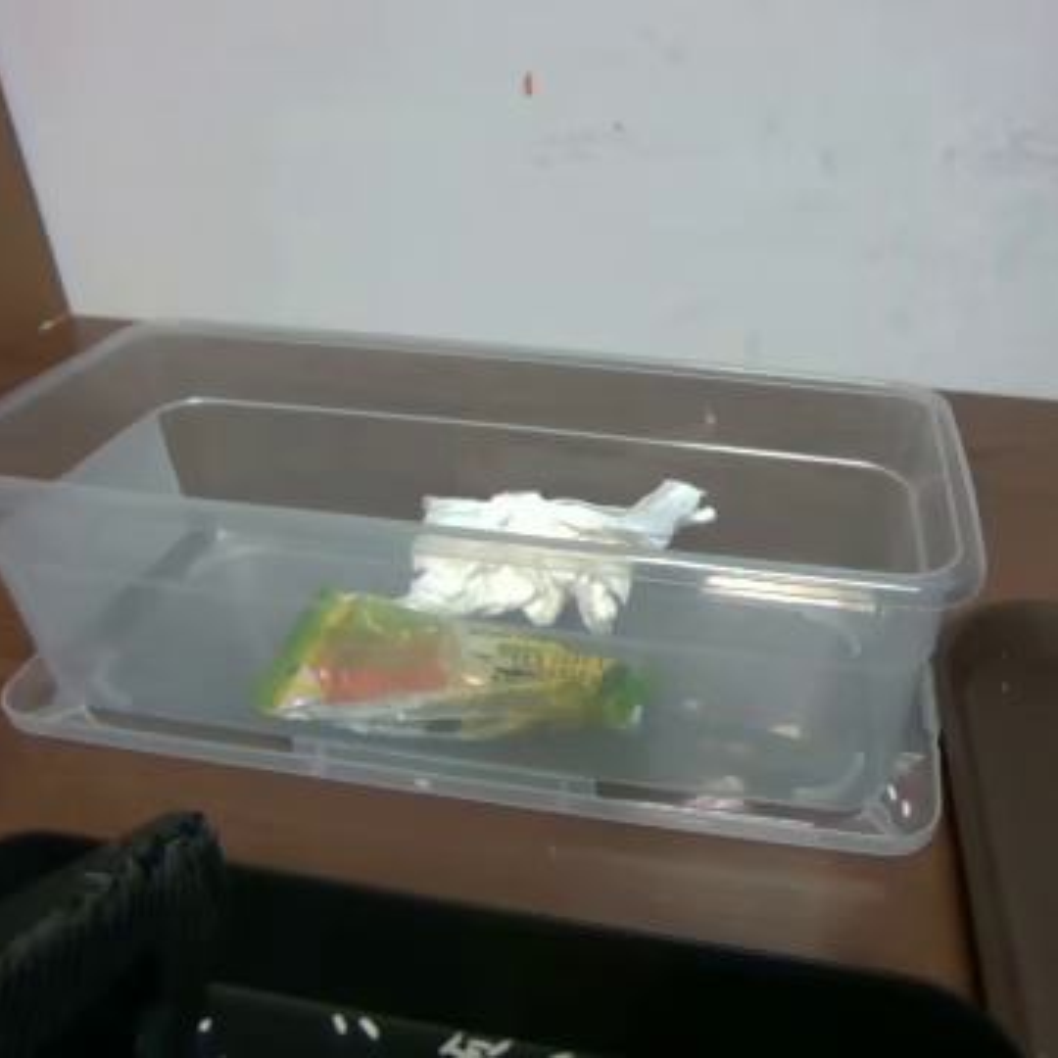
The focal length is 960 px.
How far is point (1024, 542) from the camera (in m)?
0.460
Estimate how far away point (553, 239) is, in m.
0.606
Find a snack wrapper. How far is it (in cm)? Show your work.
Pixel: (386, 671)
Edge pixels: (282, 648), (638, 714)
Size in pixels = sqrt((638 - 282)^2 + (714 - 648)^2) = 362 px
Physical size: about 11.5 cm
Depth = focal length * physical size / size in pixels = 960 * 11.5 / 362 = 30.5 cm
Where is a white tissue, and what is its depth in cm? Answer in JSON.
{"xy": [477, 583], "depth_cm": 27.2}
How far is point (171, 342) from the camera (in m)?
0.370
